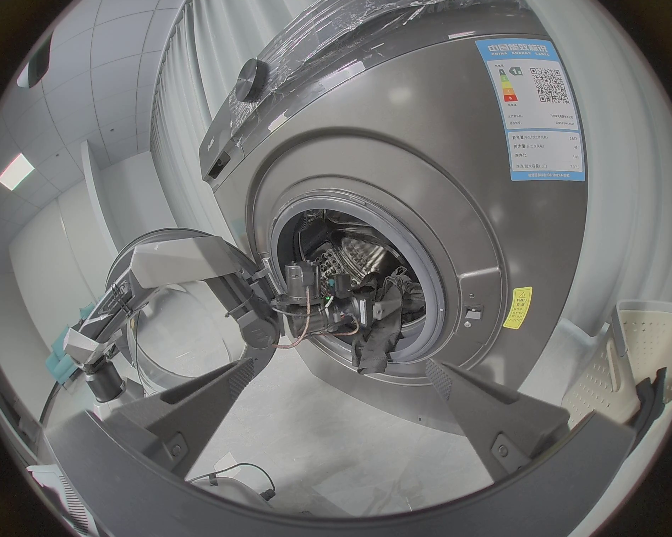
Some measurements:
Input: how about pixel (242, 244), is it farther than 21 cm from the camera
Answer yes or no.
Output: yes
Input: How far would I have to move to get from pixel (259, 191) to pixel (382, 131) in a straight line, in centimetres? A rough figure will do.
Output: 22 cm
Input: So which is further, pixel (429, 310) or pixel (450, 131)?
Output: pixel (429, 310)
